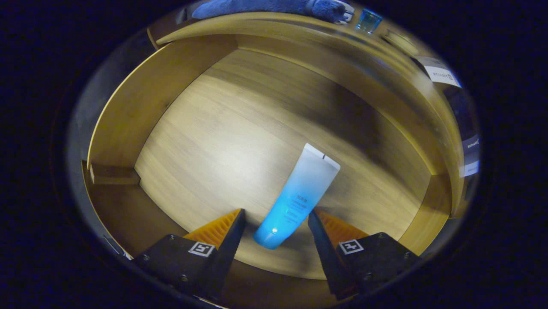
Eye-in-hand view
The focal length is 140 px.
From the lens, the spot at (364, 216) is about 5.6 in away.
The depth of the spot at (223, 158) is 5.9 in.
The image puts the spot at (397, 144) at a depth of 5.4 in.
